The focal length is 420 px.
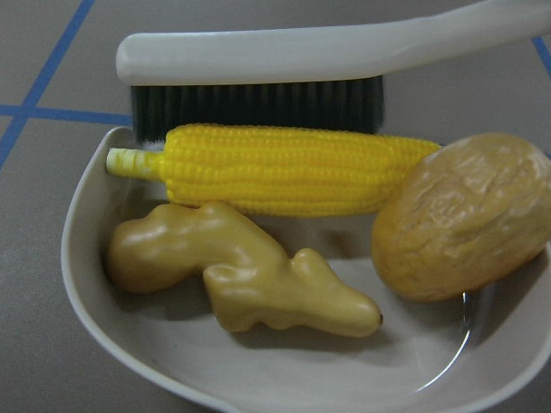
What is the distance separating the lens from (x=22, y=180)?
0.834 ft

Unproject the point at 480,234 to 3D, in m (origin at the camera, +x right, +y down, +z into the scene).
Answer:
(0.084, 0.011, 0.173)

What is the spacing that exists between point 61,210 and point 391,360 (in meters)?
0.199

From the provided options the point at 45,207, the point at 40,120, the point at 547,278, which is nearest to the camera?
the point at 547,278

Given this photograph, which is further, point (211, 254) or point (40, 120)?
point (40, 120)

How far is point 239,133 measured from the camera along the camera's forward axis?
0.686 ft

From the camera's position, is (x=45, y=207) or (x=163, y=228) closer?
(x=163, y=228)

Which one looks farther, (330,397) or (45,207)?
(45,207)

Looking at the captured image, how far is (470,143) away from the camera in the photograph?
188 mm

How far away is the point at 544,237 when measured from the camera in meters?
0.177

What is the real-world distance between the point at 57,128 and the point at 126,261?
13.7 cm

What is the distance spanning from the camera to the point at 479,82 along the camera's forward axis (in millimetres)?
333

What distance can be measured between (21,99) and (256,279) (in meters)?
0.226

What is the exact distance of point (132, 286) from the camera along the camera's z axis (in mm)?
204

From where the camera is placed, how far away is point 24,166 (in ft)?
0.854

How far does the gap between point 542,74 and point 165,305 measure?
34.2 centimetres

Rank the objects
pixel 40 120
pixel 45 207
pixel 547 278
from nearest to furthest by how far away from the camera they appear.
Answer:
pixel 547 278 → pixel 45 207 → pixel 40 120

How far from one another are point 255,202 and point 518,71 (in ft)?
0.893

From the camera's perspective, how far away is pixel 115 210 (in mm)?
230

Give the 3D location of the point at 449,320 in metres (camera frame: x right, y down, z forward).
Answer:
(0.091, 0.059, 0.220)

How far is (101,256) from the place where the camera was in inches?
8.09

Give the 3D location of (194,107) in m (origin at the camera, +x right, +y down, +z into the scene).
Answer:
(-0.043, -0.053, 0.223)

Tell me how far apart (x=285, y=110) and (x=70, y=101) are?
0.163 m
